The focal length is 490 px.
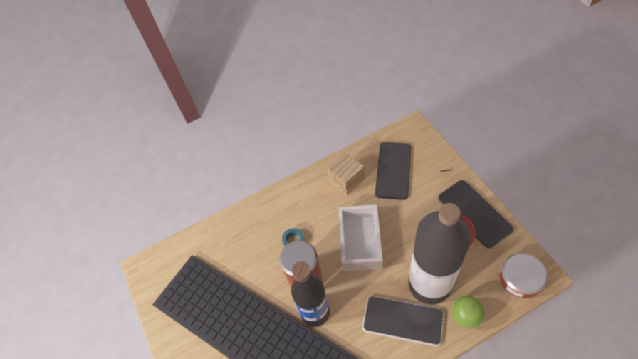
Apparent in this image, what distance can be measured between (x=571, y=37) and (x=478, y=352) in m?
1.601

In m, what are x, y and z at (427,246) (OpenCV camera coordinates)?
(0.174, 0.107, 0.784)

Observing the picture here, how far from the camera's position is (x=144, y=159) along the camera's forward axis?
219.8 cm

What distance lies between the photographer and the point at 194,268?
104.8 cm

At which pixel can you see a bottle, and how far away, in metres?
(309, 295), 0.843 metres

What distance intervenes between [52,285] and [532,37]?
2398mm

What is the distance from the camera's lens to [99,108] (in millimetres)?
2390

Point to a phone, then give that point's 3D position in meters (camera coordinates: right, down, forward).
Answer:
(393, 171), at (0.174, -0.019, 1.141)

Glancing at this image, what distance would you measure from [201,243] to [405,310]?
470mm

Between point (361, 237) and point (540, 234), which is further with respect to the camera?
point (540, 234)

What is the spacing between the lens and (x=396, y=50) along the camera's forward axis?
7.904 feet

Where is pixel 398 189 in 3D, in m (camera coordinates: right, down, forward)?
(0.181, 0.024, 1.113)

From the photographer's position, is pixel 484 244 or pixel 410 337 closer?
pixel 410 337

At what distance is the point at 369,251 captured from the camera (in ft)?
3.433

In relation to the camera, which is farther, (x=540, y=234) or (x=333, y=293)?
(x=540, y=234)

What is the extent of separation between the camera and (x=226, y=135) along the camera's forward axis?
2.225 metres

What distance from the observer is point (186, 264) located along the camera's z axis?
1058 mm

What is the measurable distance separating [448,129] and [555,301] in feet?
2.675

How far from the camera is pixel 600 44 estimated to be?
90.67 inches

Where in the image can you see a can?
[523, 276]
